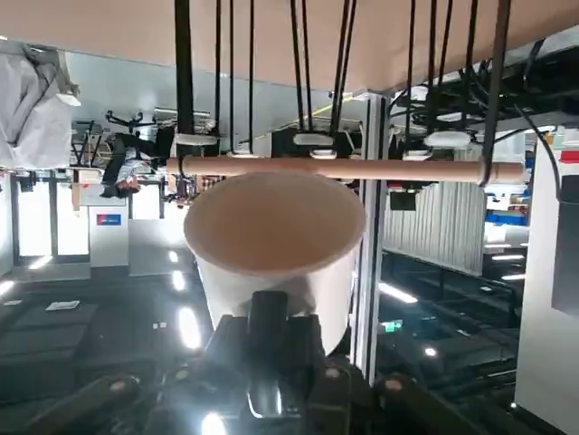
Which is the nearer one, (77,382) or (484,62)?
(484,62)

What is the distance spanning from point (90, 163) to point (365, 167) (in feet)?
18.252

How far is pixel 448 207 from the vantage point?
6347mm

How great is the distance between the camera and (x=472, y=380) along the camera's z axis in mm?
4124

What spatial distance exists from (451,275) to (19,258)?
7.672 m

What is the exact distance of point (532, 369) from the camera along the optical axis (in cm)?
328.4

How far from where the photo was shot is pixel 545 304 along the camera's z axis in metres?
3.156

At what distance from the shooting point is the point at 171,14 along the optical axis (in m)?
0.379

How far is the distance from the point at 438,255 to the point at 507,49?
21.988 ft

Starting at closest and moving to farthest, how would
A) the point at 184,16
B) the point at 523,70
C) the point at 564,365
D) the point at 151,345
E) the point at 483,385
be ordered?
the point at 184,16, the point at 523,70, the point at 564,365, the point at 483,385, the point at 151,345

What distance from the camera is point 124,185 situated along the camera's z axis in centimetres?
455.7

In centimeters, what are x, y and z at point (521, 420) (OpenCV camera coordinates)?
(227.2, 197.8, 344.1)

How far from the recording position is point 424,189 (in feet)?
21.494

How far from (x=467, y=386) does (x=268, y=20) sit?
464.7 cm

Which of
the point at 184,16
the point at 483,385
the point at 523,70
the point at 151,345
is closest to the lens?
the point at 184,16

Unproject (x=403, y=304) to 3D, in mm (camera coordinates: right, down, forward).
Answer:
(1842, 1379, 5760)

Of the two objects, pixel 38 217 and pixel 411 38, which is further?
pixel 38 217

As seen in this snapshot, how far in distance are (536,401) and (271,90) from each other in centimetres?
379.9

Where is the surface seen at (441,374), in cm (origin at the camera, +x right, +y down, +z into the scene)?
(177.9, 183.4, 415.5)

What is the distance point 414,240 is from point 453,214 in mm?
915

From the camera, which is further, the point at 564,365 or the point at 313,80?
the point at 564,365

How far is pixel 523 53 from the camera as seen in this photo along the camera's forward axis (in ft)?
1.491

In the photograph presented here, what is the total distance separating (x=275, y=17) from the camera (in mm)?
377
